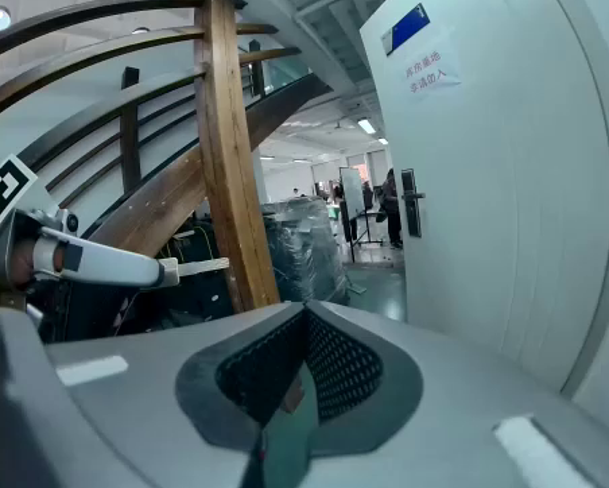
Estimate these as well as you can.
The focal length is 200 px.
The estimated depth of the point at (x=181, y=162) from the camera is 67 cm.
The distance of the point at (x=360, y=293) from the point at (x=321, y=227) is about 103 cm.
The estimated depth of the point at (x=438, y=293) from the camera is 91 cm.
